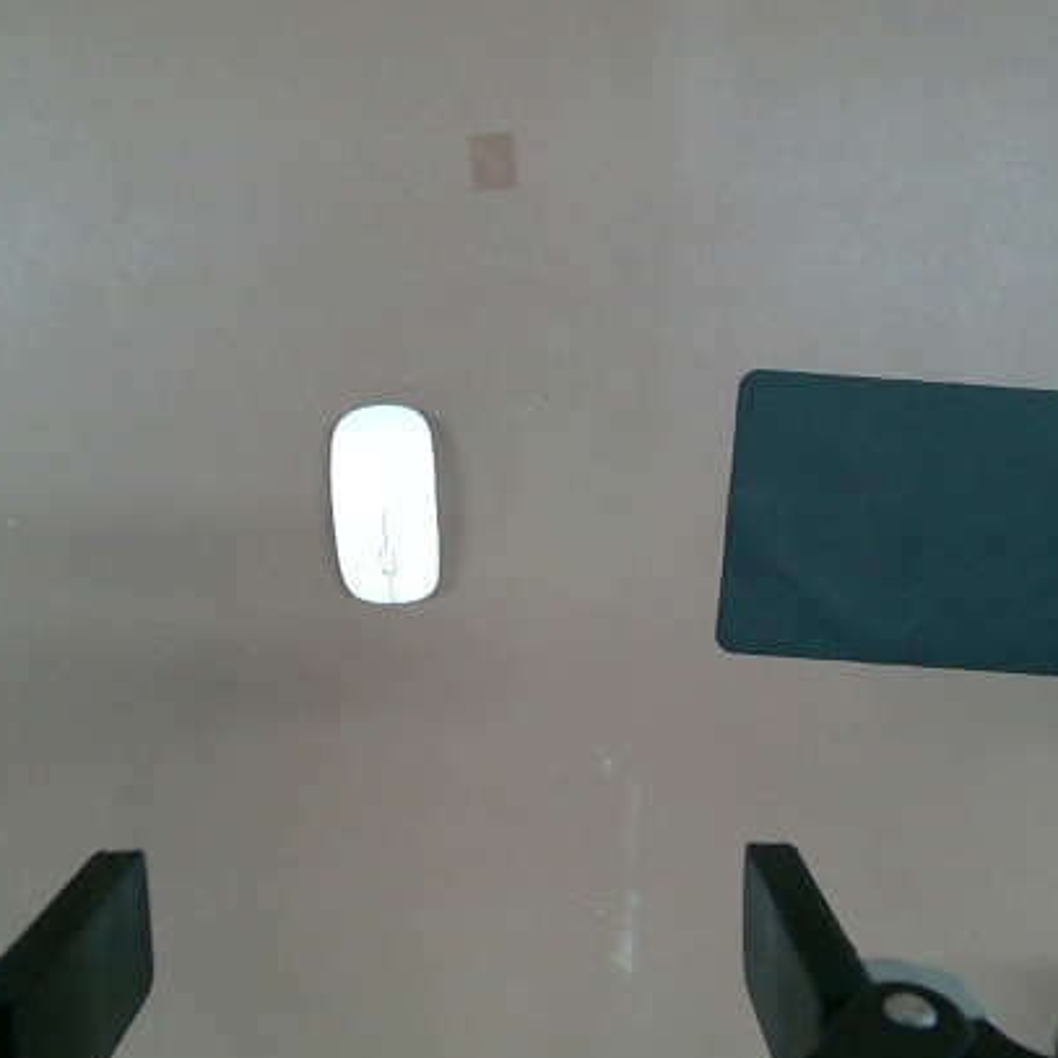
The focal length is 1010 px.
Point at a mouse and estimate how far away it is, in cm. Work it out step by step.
Position in the image: (383, 471)
Opposite edges: (379, 404), (390, 603)
Apparent size = √((390 - 379)² + (603 - 404)²) = 199 px
Real size ≈ 11.4 cm
Depth = focal length × real size / apparent size = 1010 × 11.4 / 199 = 57.9 cm
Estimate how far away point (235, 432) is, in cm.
57.3
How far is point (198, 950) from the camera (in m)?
0.62
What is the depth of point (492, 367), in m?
0.56
